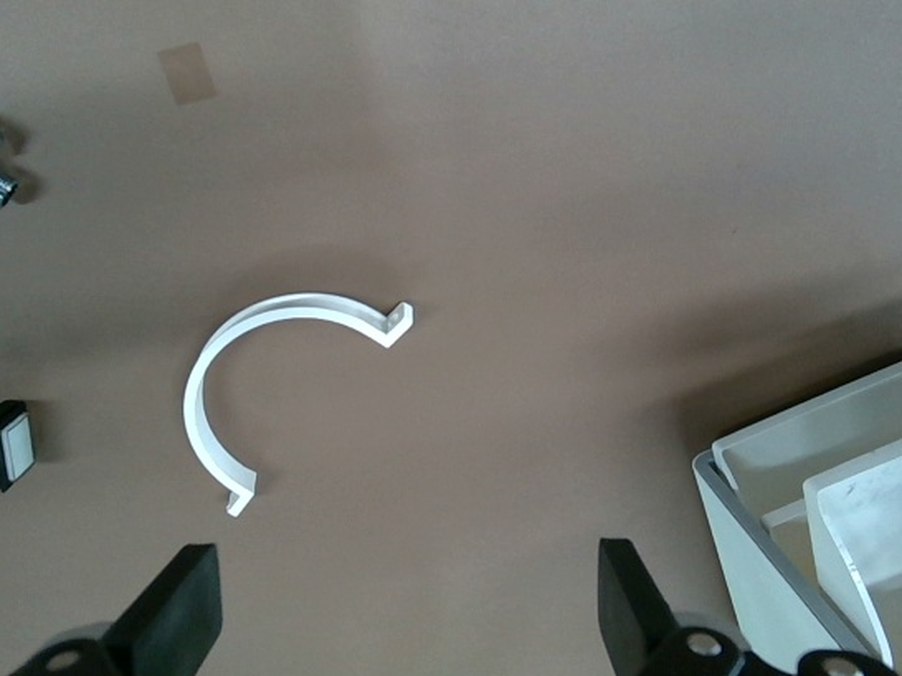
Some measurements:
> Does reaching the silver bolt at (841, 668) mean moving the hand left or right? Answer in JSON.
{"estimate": "right"}
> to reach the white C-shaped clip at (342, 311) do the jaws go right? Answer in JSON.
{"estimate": false}
